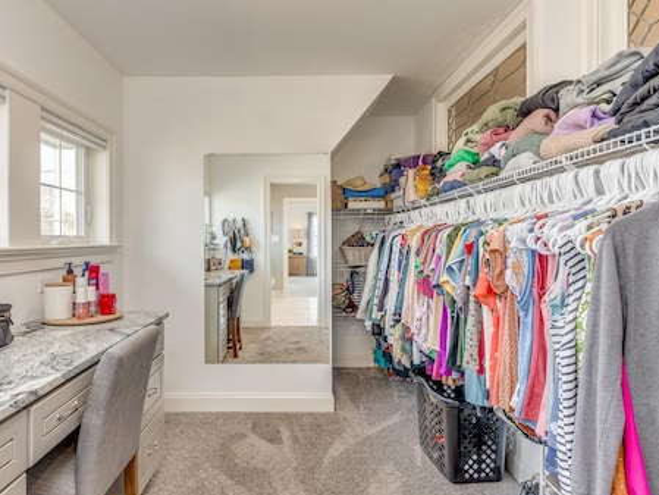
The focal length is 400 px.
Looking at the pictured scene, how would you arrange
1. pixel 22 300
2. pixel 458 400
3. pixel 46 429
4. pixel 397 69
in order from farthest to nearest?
pixel 397 69 → pixel 458 400 → pixel 22 300 → pixel 46 429

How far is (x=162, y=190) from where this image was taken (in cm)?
294

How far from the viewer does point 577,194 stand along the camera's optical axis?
1428 millimetres

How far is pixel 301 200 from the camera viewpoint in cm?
304

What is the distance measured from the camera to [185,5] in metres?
2.03

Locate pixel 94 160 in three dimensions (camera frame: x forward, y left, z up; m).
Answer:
(2.69, 1.67, 0.61)

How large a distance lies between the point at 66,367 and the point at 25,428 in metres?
0.23

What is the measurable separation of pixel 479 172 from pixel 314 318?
1648 mm

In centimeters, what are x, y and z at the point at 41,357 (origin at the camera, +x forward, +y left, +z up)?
(134, 102, -39)

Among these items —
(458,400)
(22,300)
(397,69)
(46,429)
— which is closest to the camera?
(46,429)

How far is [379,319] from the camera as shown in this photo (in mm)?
2692

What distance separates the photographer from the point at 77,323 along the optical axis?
1.84 m

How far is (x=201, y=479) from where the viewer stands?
6.81 ft

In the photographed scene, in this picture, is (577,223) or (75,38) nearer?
(577,223)

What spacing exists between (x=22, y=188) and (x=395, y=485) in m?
2.36

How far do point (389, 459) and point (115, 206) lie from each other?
2.45 meters

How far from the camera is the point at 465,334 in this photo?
1.72 metres

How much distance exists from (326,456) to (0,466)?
1740mm

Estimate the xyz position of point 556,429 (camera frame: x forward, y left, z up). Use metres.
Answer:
(1.07, -0.56, -0.45)

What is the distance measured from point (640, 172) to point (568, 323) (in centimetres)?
45

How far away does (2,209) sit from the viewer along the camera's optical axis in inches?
66.3

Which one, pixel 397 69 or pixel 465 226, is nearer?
pixel 465 226

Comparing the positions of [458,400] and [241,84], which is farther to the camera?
[241,84]
